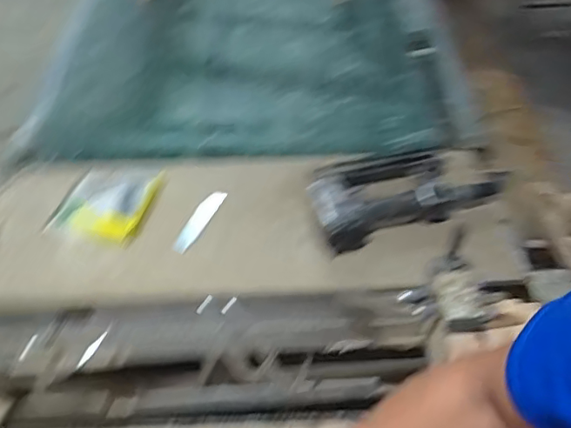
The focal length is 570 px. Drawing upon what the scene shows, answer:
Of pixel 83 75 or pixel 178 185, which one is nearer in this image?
pixel 178 185

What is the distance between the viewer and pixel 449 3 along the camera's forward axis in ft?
7.58

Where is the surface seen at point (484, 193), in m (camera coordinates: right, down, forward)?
(0.297, -0.030, 0.850)

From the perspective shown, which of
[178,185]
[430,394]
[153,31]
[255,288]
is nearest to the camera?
[430,394]

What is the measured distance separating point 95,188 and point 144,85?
389 mm

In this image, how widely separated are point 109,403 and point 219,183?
1.626ft

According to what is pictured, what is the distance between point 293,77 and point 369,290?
65.2cm

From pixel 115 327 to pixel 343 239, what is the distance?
35.5 centimetres

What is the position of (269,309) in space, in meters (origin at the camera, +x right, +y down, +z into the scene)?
(-0.023, 0.134, 0.795)

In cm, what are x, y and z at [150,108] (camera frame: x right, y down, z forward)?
(-28.2, -22.1, 118.4)

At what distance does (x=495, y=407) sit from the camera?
448 mm

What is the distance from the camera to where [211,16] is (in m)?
1.39

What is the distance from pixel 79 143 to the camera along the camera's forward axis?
1162 millimetres

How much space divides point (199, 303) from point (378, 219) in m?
0.28

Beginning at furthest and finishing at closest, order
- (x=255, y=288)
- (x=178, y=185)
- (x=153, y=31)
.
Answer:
1. (x=153, y=31)
2. (x=178, y=185)
3. (x=255, y=288)

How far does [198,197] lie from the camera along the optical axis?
2.829ft

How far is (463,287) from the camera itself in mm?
707

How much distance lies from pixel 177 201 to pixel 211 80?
42.7 centimetres

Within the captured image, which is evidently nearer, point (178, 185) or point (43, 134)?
point (178, 185)

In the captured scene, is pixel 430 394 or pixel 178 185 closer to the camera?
pixel 430 394

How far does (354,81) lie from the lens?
127.6cm

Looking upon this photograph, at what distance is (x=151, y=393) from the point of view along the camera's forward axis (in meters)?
1.07

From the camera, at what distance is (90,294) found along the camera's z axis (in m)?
0.78
